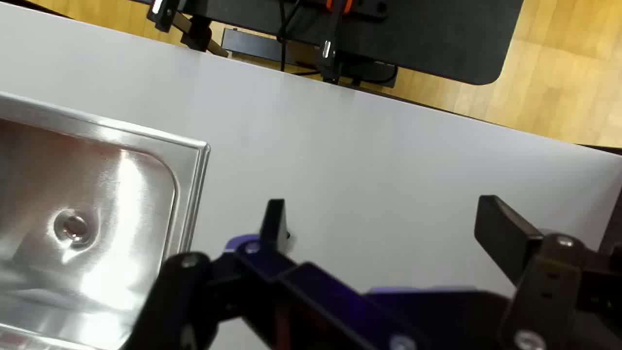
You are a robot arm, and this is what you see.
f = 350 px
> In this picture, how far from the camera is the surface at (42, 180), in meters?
0.588 m.
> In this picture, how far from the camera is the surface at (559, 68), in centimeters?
115.7 cm.
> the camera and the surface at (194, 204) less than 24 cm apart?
No.
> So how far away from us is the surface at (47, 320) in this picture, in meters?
0.548 m.
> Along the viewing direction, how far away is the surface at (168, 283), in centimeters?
9.7 cm.
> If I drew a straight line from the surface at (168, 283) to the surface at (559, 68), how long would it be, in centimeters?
140.0 cm.
